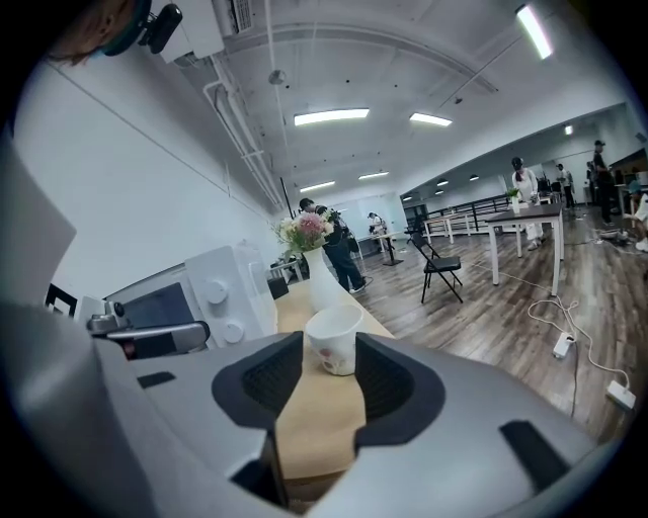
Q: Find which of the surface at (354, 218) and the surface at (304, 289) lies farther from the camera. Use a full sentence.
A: Between the surface at (354, 218) and the surface at (304, 289), the one lying at greater depth is the surface at (354, 218).
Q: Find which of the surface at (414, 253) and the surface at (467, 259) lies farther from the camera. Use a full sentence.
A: Between the surface at (414, 253) and the surface at (467, 259), the one lying at greater depth is the surface at (414, 253).
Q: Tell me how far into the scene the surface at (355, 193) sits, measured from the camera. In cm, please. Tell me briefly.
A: The depth of the surface at (355, 193) is 502 cm.
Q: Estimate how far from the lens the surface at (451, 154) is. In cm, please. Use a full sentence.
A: The camera sees the surface at (451, 154) at a depth of 317 cm.
